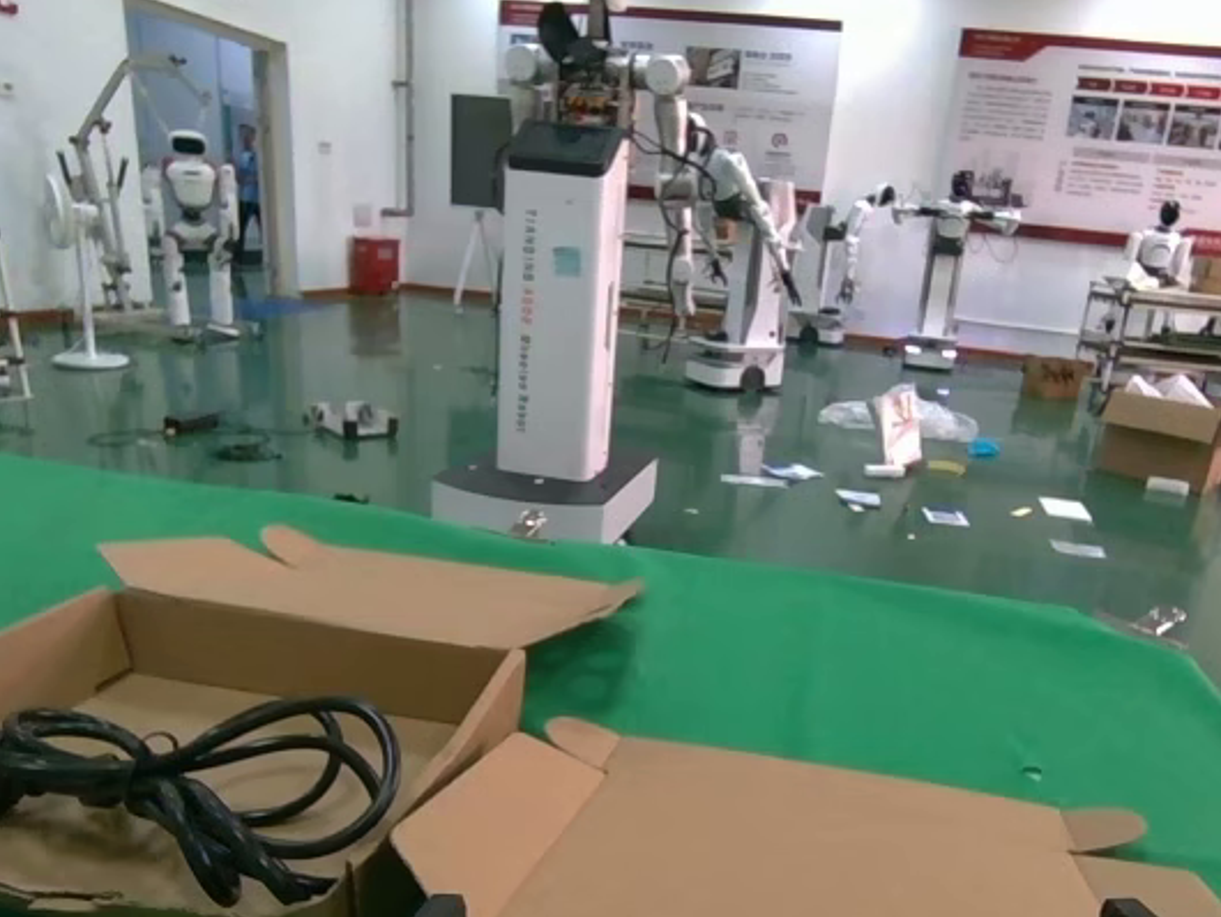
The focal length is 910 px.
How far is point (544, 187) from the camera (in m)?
2.411
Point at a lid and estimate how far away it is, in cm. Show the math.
Position in the image: (395, 595)
Endpoints: (105, 544), (592, 620)
Size in the image = √((592 - 105)² + (620 - 544)²) = 493 px
Actual size ≈ 30.8 cm
Distance = focal length · actual size / size in the image = 910 · 30.8 / 493 = 56.9 cm
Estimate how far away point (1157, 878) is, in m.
0.427
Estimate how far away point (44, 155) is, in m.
4.810
